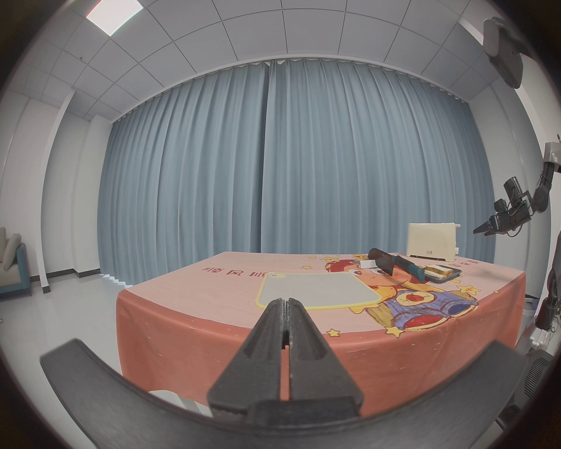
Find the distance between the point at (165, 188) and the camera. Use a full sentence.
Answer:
From where the picture was taken, the point at (165, 188) is about 1.38 m away.
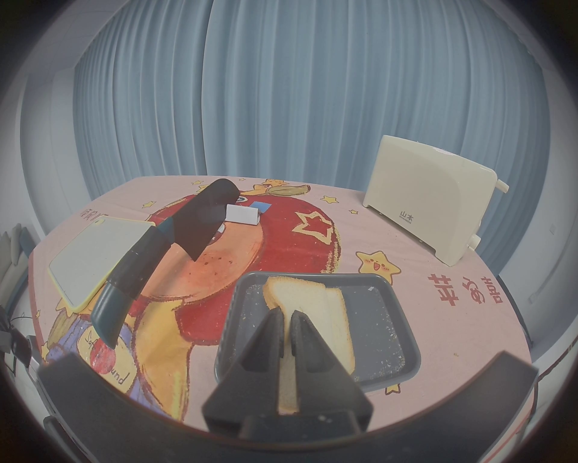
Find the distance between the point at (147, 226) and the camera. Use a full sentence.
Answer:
From where the picture was taken, the point at (147, 226) is about 0.22 m away.
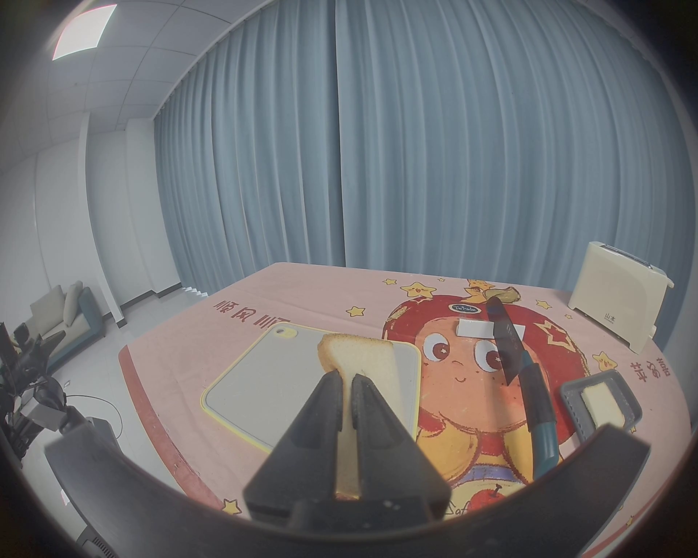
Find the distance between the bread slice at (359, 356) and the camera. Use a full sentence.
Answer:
From where the picture was taken, the bread slice at (359, 356) is about 0.10 m away.
